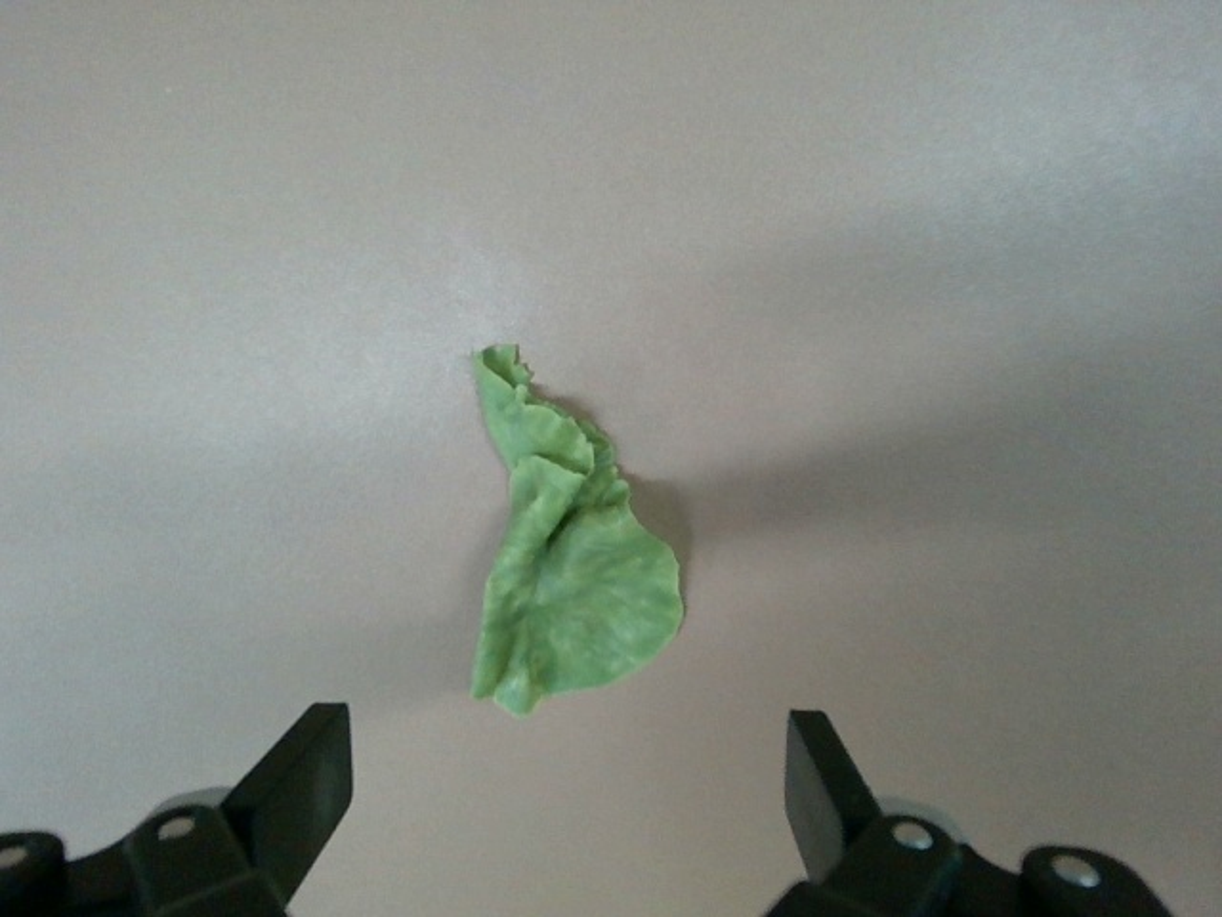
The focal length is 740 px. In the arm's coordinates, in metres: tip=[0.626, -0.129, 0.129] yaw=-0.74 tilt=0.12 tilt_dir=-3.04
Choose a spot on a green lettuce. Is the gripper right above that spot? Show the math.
Green lettuce: at (583, 606)
Going straight down, the gripper lands at: (615, 570)
Error right in the image ≈ -0.014 m
Error up in the image ≈ -0.018 m
Image right, in the arm's axes = (cos(yaw), sin(yaw)) = (cos(-0.74), sin(-0.74)) = (0.738, -0.674)
Image up, in the arm's axes = (-sin(yaw), cos(yaw)) = (0.674, 0.738)
Move = error right · image right + error up · image up = -0.014 · (0.738, -0.674) + (-0.018) · (0.674, 0.738) = (-0.022, -0.004) m
New position = tip + move = (0.626, -0.129) + (-0.022, -0.004) = (0.604, -0.133) m
Distance to move = √((-0.022)² + (-0.004)²) = 0.022 m
Lined up (within 0.02 m)? 0.022 ≥ 0.02, so no
